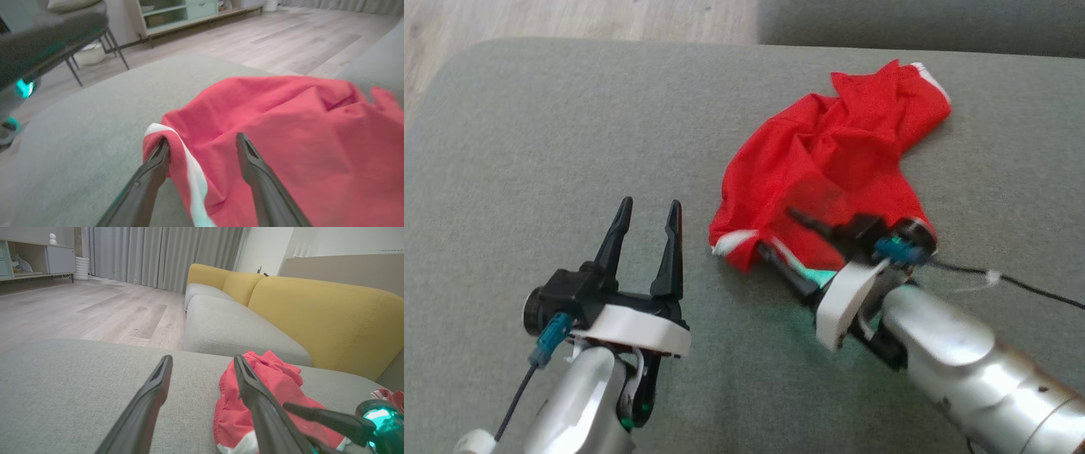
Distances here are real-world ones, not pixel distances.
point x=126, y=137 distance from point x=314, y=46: 173.6 cm
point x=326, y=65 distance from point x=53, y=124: 147.1 cm
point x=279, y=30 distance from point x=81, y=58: 219.9 cm
